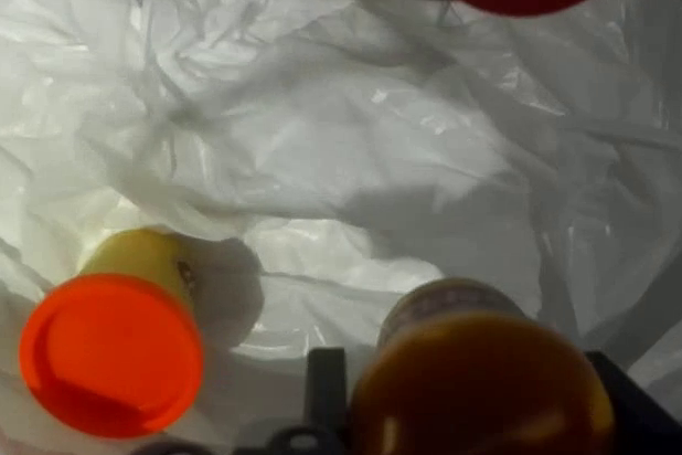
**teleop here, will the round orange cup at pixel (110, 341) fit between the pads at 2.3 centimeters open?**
No.

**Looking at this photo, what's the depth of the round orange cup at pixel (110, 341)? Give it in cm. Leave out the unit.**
22.1

